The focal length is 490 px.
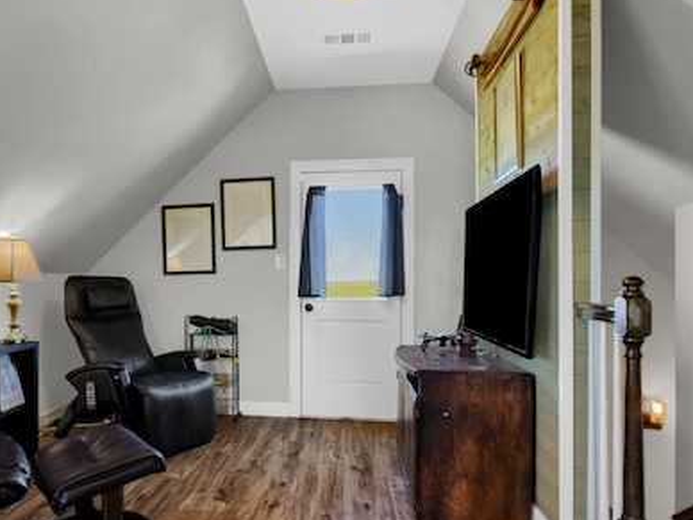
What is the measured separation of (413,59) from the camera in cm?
361

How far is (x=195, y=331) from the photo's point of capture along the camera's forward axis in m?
3.93

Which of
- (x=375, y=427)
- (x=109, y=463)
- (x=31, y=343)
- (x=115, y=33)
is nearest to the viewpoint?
(x=109, y=463)

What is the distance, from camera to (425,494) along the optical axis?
221cm

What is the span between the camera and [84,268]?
390cm

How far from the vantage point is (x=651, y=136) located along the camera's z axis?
101 inches

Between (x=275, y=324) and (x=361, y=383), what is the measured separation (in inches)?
32.8

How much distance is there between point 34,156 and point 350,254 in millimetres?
2366

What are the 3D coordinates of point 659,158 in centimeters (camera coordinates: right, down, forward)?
(146, -48, 265)

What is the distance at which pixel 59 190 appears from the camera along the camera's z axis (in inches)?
106

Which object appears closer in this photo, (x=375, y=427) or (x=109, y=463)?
(x=109, y=463)

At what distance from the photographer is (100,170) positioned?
287 cm

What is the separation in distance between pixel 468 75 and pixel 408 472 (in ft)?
8.11

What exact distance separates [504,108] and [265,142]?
2002 mm

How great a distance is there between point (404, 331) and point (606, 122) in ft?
6.36

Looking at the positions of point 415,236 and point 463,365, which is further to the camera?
point 415,236

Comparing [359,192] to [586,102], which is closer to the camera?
[586,102]

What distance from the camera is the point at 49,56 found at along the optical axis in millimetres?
1922

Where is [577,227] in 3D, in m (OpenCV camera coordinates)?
(0.82, -0.11, 1.96)

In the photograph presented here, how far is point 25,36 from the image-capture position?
1.76 m

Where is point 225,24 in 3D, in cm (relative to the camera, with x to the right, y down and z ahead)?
(-70, -134, 276)

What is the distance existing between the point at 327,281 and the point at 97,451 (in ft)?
7.66

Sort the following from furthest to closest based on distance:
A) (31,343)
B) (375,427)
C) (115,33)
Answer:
1. (375,427)
2. (31,343)
3. (115,33)
